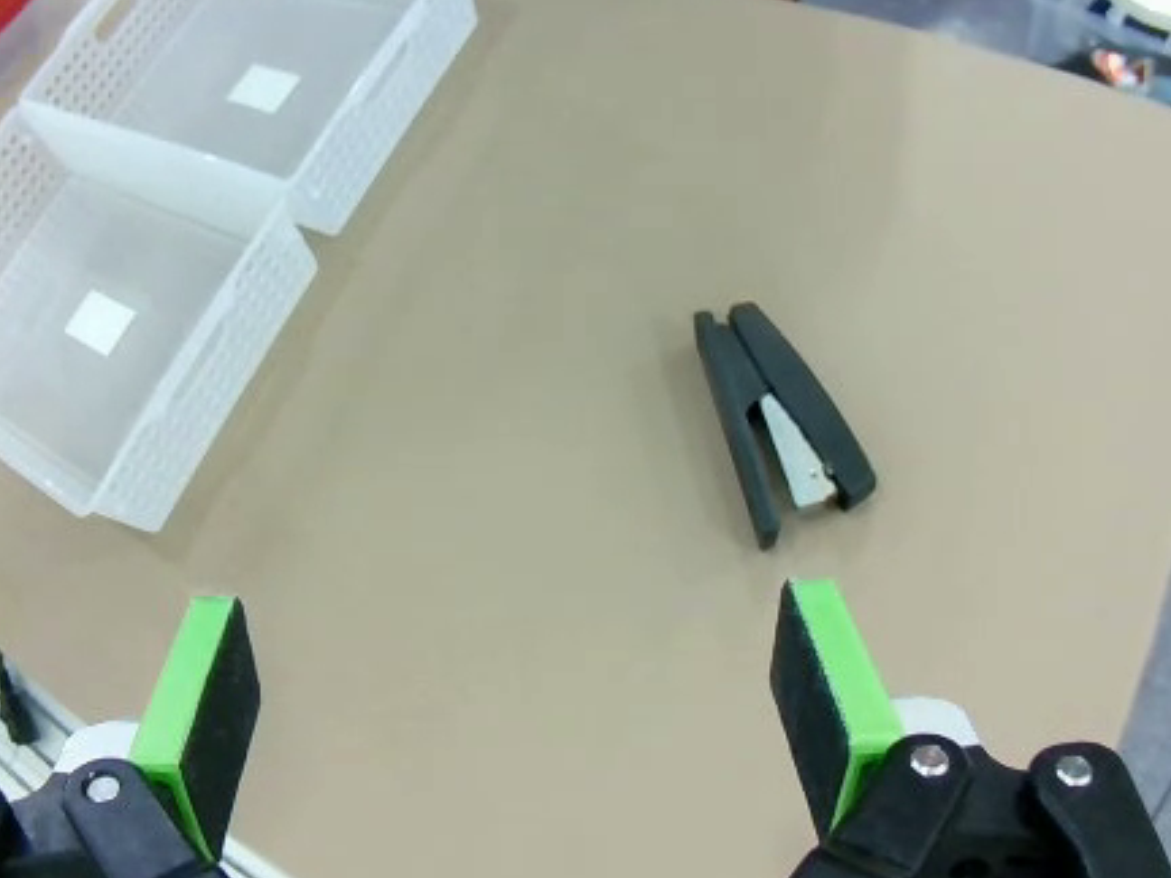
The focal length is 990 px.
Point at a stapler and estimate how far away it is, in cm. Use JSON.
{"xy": [765, 388], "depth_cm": 46.6}
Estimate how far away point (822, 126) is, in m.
0.553
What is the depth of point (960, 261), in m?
0.493
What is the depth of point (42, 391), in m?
0.624
